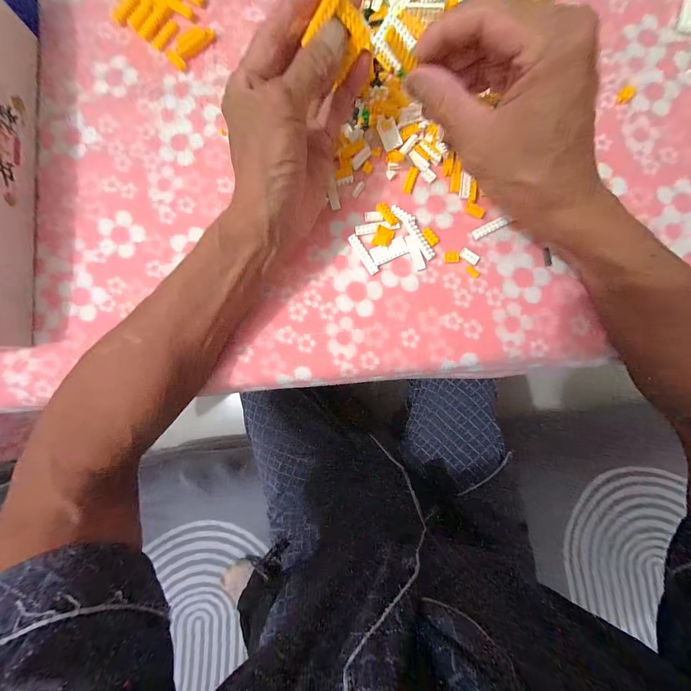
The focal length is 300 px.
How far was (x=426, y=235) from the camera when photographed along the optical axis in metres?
0.266

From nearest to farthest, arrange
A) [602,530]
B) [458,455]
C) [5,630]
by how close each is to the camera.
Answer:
[5,630] → [458,455] → [602,530]

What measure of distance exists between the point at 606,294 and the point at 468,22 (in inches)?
7.55

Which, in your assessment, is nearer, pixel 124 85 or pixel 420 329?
pixel 420 329

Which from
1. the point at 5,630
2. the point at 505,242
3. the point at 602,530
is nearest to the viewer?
the point at 5,630

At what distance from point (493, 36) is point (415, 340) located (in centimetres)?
18.9

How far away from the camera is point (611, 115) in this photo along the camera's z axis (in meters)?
0.273

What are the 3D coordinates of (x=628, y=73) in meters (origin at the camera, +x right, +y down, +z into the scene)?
(0.259, -0.249, 0.276)

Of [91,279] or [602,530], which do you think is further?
[602,530]

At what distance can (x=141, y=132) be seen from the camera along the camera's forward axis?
28.8 cm

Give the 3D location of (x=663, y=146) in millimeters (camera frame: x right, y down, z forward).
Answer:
(283, -177, 269)

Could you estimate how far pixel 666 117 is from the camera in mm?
270

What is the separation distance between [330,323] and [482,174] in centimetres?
15.4

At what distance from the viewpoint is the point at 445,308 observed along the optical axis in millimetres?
265

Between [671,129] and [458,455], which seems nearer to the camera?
[671,129]

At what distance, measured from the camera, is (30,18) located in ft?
0.976

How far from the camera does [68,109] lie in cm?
29.2

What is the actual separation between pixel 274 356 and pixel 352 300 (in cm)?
8.4

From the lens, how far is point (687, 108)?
27.0cm

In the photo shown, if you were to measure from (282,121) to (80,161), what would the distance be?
248 millimetres

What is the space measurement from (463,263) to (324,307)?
0.128 metres

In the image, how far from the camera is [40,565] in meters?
0.175

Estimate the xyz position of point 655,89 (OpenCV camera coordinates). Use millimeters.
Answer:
(281, -231, 273)
